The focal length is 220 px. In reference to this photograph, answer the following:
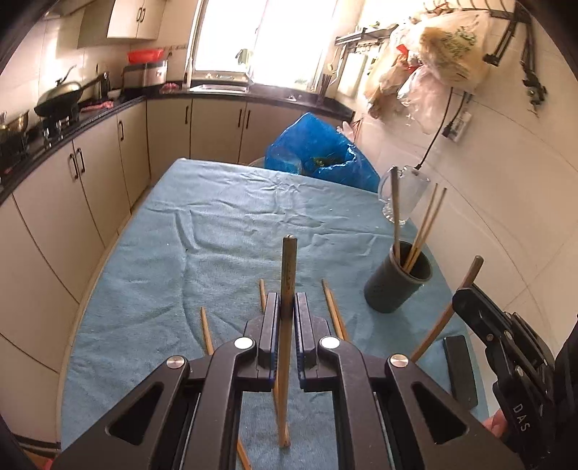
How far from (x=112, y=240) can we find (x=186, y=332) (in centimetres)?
126.3

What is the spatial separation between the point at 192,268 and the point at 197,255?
2.9cm

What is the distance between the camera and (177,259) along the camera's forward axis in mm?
323

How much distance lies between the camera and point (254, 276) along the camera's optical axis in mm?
338

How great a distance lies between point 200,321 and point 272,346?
0.731ft

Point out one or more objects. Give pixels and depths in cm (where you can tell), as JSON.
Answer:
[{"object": "dark cup", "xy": [397, 284], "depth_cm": 29.3}, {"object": "small black block", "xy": [461, 371]}, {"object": "glass mug", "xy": [403, 193]}, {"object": "blue towel", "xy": [224, 246], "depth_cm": 36.7}, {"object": "blue plastic bag", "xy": [318, 152], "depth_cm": 84.3}, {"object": "wooden chopstick", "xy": [288, 268], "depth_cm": 11.6}]

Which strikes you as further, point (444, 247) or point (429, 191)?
point (429, 191)

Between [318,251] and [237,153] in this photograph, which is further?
[237,153]

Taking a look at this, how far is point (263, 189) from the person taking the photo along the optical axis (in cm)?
52.0

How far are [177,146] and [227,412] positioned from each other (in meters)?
1.70

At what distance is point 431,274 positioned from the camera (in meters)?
0.28

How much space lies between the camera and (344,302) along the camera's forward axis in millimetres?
342

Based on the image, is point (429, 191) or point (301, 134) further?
point (301, 134)

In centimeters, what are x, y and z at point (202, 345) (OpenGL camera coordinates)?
(-10.5, -12.8, -24.1)

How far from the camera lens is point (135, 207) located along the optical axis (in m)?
1.34

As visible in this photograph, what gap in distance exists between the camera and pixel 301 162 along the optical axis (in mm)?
836

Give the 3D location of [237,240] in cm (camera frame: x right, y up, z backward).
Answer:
(-8.7, 0.3, -38.4)

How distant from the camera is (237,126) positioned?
4.315ft
